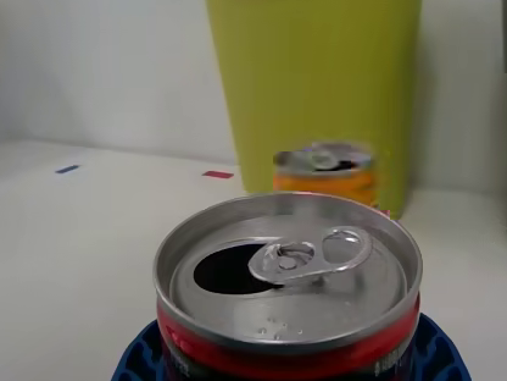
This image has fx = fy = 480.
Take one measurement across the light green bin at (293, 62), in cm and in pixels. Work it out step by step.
True span: about 16.8 cm
Edge pixels: (222, 78), (412, 93)
Apparent span = sqrt((412 - 222)^2 + (93 - 78)^2) = 191 px
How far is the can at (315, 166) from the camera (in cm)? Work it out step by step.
True span: about 5.1 cm
Edge pixels: (274, 160), (375, 177)
Apparent span = sqrt((375 - 274)^2 + (177 - 160)^2) = 102 px
Distance from the camera = focal length * true span / apparent span = 480 * 5.1 / 102 = 24.0 cm
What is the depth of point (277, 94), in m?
0.385
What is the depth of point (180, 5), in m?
0.621
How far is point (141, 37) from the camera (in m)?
0.670
